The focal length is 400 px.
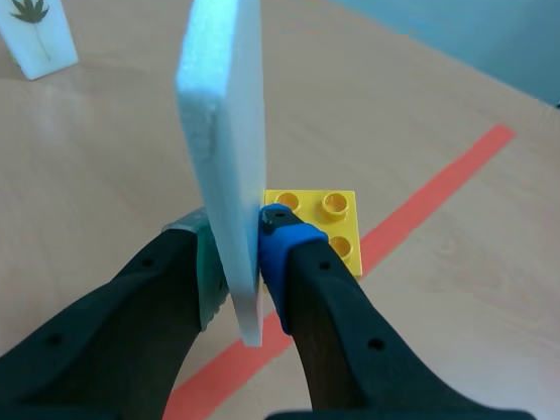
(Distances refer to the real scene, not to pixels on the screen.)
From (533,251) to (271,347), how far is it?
8.03 inches

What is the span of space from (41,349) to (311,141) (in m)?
0.30

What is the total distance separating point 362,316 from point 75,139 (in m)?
0.30

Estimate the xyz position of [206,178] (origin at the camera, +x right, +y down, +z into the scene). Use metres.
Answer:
(-0.013, -0.006, 0.072)

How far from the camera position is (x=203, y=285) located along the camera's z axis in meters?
0.11

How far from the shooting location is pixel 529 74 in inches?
34.86

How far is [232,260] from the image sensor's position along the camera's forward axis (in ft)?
0.31

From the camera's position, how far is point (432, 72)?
0.45 metres

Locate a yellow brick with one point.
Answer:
(325, 227)

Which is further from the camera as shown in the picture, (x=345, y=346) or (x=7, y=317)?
(x=7, y=317)

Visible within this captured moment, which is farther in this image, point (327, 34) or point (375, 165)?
point (327, 34)

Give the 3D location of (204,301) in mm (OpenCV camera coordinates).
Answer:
(-21, 25, 110)

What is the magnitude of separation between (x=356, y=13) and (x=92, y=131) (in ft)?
1.34

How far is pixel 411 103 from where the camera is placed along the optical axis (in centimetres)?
40.0

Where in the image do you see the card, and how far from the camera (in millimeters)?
(224, 122), 63 millimeters

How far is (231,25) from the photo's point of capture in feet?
0.22

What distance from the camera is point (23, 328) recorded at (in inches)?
8.14

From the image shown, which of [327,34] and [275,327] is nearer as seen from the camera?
[275,327]

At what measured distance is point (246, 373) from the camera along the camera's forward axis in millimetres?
203
